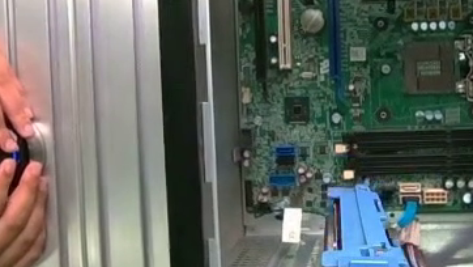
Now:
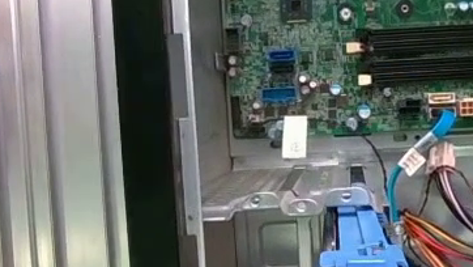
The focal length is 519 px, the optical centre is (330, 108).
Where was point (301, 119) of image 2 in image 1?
[297, 212]
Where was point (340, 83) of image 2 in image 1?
[331, 171]
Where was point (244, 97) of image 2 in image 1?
[255, 181]
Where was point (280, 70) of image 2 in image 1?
[283, 162]
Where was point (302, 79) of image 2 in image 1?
[300, 170]
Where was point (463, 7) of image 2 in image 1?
[429, 115]
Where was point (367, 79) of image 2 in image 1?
[351, 173]
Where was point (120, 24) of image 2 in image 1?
[170, 178]
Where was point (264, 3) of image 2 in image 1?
[272, 107]
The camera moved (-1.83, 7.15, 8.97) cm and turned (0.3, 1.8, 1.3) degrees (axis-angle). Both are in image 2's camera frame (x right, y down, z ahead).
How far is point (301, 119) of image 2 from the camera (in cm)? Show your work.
Same point in image 1: (297, 212)
Lens distortion: small
With the camera's turn undone = (297, 212) rotated by (-0.3, -1.8, -1.3) degrees = (283, 216)
Shift in y = 216 − 119 = 97 px
Pixels from centre = 216 − 108 = 108 px
Depth = (focal length × move down − pixels from centre × move ahead) ÷ shift = (519 × 7.15 − 108 × 8.97) ÷ 97 = (3710.85 − 968.76) ÷ 97 = 2742.09 ÷ 97 = 28.3 cm
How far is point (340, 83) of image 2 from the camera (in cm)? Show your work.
Same point in image 1: (331, 171)
Lens distortion: small
With the camera's turn undone = (331, 171) rotated by (-0.3, -1.8, -1.3) degrees = (316, 174)
Shift in y = 174 − 83 = 91 px
Pixels from centre = 174 − 108 = 66 px
Depth = (focal length × move down − pixels from centre × move ahead) ÷ shift = (519 × 7.15 − 66 × 8.97) ÷ 91 = (3710.85 − 592.02) ÷ 91 = 3118.83 ÷ 91 = 34.3 cm
